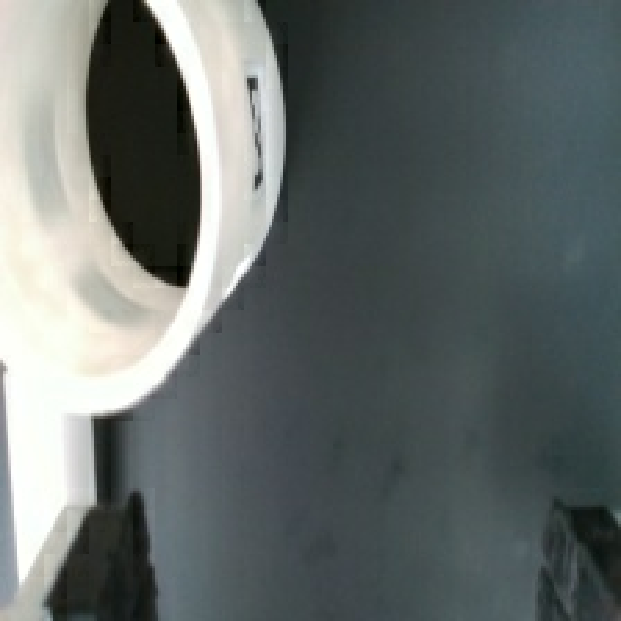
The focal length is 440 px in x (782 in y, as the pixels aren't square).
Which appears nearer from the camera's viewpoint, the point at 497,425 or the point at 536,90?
the point at 536,90

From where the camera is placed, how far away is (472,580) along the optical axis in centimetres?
23.5

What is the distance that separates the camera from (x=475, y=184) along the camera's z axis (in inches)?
7.99

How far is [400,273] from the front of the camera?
8.16 inches

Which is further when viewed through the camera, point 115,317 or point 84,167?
point 84,167

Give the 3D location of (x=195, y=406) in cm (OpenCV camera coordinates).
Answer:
(-5.8, 2.7, 21.2)

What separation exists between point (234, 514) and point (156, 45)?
0.423 feet

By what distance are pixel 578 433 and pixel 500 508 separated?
4.5 centimetres

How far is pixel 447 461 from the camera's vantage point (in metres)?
0.22

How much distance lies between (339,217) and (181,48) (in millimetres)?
118

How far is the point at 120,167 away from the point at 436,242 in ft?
0.47

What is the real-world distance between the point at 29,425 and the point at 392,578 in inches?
7.19

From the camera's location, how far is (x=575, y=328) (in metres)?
0.22

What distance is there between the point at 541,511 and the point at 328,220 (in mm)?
143

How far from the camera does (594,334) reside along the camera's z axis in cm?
21.8

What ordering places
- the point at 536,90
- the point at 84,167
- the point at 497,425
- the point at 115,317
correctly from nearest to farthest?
1. the point at 115,317
2. the point at 84,167
3. the point at 536,90
4. the point at 497,425

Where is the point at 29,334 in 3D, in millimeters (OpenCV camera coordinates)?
(-68, 4, 105)

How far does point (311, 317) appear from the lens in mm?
208

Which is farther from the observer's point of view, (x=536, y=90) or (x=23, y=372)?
(x=536, y=90)

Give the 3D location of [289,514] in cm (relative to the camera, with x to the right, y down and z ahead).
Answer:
(-1.3, 6.0, 22.3)

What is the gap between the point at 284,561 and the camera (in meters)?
0.23

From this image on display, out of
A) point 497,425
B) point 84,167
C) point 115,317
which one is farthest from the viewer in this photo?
point 497,425

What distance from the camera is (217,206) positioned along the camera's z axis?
9.6 cm
